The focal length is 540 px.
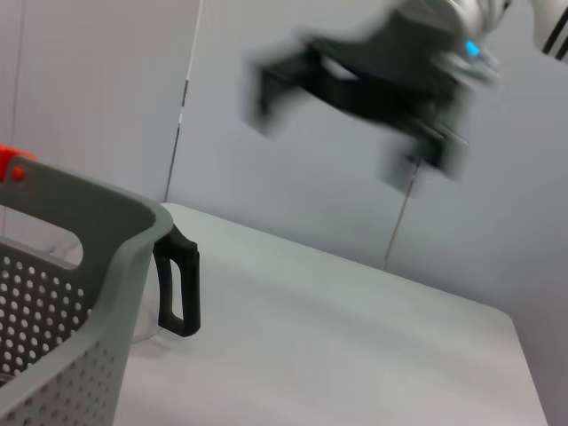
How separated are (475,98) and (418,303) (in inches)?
12.21

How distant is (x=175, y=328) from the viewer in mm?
521

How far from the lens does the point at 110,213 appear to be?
337 millimetres

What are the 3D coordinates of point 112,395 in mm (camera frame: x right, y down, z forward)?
(-96, 103, 314)

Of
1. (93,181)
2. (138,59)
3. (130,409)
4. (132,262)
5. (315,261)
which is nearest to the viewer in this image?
(132,262)

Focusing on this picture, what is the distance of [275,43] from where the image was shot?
84.4 centimetres

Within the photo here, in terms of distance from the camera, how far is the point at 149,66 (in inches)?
29.92

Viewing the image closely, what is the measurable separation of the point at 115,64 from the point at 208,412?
1.445 ft

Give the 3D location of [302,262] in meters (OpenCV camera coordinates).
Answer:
(0.035, 0.070, 0.820)

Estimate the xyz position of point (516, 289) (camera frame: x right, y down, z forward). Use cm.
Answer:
(36.9, 11.4, 84.7)

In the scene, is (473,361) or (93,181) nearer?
(93,181)

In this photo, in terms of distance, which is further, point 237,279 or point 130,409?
point 237,279

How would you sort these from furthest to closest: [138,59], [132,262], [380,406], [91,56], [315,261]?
[315,261] > [138,59] > [91,56] > [380,406] > [132,262]

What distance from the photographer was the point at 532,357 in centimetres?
86.7

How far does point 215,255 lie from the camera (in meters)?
0.768

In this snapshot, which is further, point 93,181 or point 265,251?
point 265,251

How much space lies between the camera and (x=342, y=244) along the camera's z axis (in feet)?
2.950

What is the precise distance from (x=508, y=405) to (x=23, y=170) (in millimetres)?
527

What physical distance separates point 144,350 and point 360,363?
231 millimetres

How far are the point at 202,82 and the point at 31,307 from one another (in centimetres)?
58.4

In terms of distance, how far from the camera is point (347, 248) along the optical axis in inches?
35.37

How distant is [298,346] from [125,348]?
12.06 inches

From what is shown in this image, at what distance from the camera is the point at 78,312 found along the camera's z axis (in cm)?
36.1
